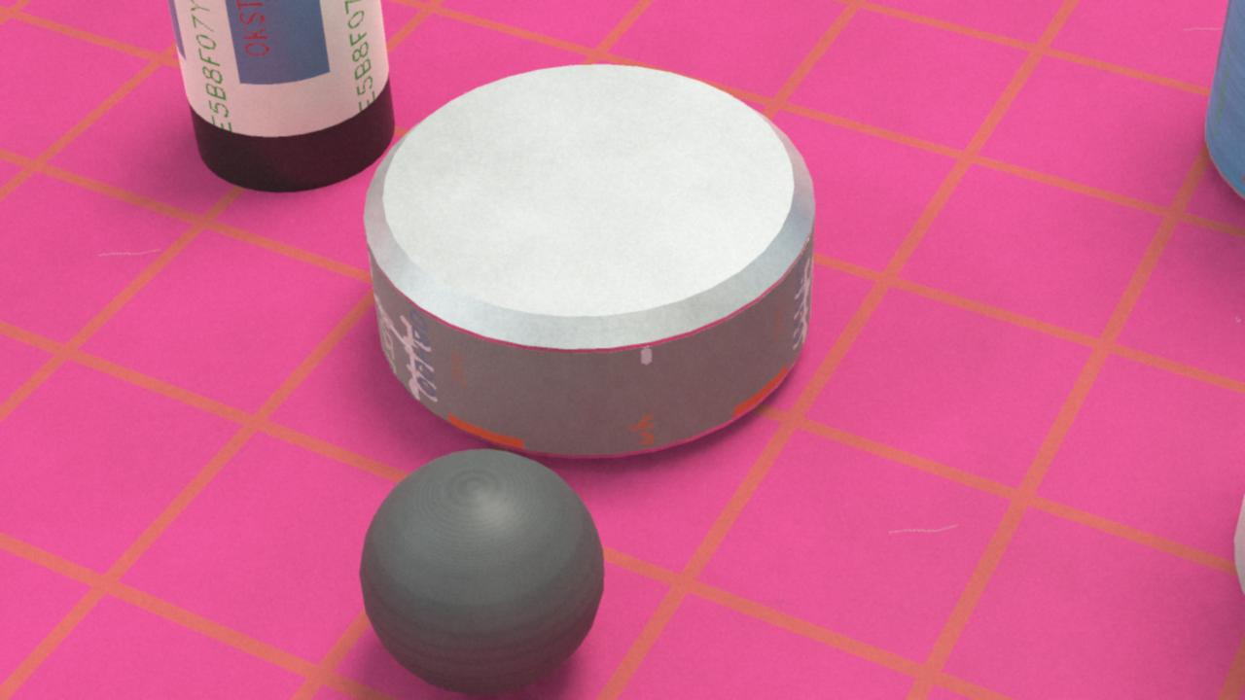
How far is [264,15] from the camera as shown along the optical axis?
0.42 m

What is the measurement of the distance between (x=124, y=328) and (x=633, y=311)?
0.378 feet

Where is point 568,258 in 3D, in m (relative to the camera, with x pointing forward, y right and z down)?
(0.380, -0.010, -0.017)

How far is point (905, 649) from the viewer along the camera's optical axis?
355 millimetres

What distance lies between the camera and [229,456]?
0.40m

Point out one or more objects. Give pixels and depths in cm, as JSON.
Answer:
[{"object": "ball", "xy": [481, 572], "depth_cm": 32.5}]

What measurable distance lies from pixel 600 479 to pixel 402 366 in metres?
0.04

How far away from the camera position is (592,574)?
336 mm

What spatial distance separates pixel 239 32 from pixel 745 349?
126 millimetres

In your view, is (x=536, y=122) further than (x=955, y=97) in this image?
No

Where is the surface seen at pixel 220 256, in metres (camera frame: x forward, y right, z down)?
(0.439, -0.083, -0.019)

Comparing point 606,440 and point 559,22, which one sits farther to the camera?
point 559,22

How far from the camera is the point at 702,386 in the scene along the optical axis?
1.249 feet

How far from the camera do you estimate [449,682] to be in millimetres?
334

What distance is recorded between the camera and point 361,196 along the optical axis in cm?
45.2

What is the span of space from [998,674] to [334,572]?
0.12 m

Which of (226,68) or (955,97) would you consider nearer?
(226,68)

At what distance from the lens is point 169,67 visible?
0.49 meters
